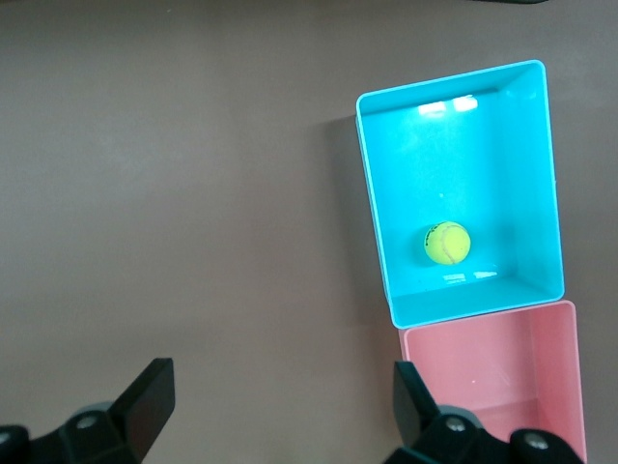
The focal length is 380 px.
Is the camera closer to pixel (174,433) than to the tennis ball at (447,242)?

no

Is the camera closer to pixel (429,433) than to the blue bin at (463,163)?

yes

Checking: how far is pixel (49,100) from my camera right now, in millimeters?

I'd say 571mm.

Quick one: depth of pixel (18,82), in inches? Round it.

The depth is 22in.

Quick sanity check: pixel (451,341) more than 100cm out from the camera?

no

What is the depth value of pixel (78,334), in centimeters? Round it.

63cm.

